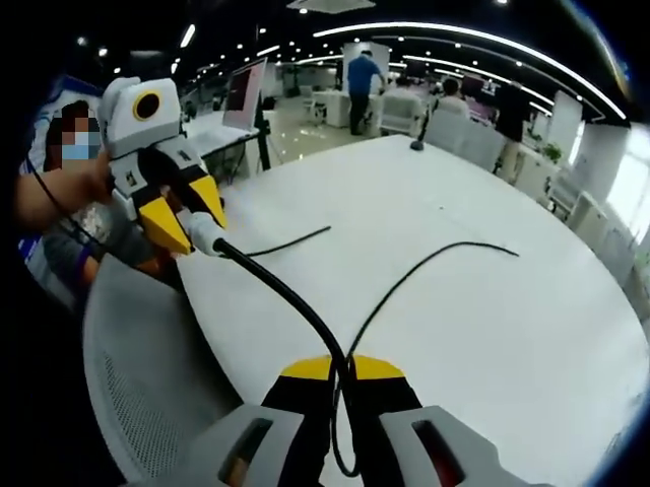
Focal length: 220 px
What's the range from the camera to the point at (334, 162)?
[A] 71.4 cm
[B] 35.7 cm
A
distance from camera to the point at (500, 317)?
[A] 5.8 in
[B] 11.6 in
B
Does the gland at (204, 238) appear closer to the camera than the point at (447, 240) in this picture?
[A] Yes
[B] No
A
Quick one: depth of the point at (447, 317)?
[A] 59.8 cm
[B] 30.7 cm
B
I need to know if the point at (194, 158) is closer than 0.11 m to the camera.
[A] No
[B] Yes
A
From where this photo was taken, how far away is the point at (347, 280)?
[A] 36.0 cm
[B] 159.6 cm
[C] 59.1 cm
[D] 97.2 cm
A
